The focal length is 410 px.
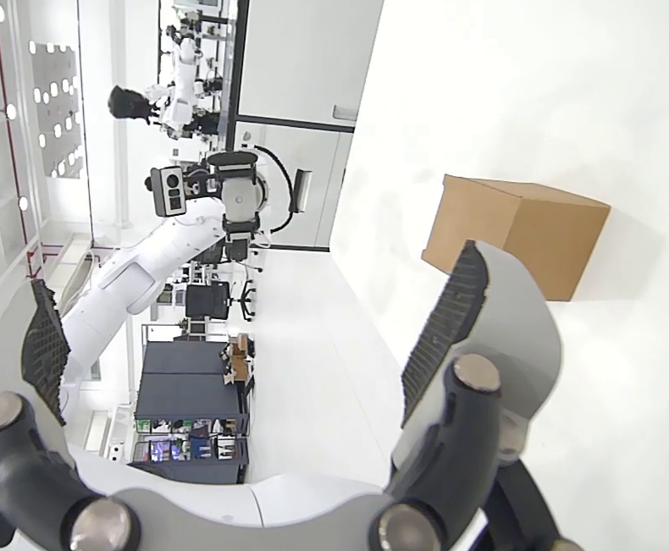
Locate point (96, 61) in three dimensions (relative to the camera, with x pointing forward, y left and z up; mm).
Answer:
(5557, 3672, 3351)

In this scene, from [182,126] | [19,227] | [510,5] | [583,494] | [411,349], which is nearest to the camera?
[583,494]

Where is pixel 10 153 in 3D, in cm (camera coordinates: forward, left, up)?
(567.7, 525.8, 198.7)

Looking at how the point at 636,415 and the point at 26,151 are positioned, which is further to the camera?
the point at 26,151

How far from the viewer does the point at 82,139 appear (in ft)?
19.539

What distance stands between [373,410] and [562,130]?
189.5 cm

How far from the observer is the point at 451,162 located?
0.510 metres

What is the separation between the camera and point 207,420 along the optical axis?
14.510ft

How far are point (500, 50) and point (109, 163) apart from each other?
7099 millimetres

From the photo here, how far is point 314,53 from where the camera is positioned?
0.919m

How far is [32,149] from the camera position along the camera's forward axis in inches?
224.22

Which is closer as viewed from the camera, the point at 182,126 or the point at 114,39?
the point at 182,126

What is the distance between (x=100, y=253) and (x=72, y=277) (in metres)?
0.782

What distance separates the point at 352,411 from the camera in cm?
230.6

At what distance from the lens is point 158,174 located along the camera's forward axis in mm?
496

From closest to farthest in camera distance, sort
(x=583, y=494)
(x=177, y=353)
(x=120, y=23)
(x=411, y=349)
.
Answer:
1. (x=583, y=494)
2. (x=411, y=349)
3. (x=177, y=353)
4. (x=120, y=23)

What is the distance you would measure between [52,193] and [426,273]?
24.278 feet

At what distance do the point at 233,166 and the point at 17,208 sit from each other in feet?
24.847

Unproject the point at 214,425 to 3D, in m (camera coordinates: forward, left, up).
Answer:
(4.523, 1.362, -1.688)

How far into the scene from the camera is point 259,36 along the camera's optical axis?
84.9cm

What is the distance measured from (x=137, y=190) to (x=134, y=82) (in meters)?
1.726

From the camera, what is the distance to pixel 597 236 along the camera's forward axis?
1.097 ft
